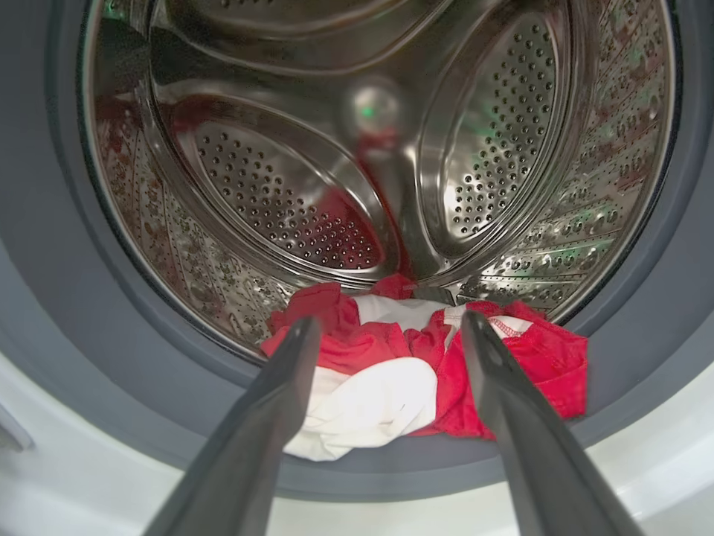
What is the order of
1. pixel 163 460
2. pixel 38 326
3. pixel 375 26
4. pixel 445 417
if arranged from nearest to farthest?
pixel 38 326 < pixel 163 460 < pixel 445 417 < pixel 375 26

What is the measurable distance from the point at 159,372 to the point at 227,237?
0.874 ft

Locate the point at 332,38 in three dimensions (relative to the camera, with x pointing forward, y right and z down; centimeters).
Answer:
(33.5, -2.3, -21.3)

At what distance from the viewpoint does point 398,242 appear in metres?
0.478

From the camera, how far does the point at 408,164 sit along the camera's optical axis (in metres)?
0.420

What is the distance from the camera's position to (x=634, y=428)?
0.603 ft

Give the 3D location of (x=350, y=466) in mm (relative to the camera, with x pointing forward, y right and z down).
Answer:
(197, -3, 106)

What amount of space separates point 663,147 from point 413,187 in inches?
11.34

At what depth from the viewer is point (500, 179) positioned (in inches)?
16.11

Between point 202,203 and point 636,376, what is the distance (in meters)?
0.405

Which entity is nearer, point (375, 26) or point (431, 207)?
point (375, 26)

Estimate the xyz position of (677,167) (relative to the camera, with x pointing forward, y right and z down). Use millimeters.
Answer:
(153, 152, -48)

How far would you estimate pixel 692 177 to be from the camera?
0.476ft

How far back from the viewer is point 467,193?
1.390ft

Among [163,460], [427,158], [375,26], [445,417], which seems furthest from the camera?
[427,158]

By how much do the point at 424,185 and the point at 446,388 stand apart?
0.278 m

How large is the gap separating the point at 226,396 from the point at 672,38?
27.0 cm

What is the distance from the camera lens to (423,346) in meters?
0.237

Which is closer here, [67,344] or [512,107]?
[67,344]

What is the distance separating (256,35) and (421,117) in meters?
0.175

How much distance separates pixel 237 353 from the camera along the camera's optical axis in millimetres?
224

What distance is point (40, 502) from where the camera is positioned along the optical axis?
17.7cm

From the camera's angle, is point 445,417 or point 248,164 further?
point 248,164
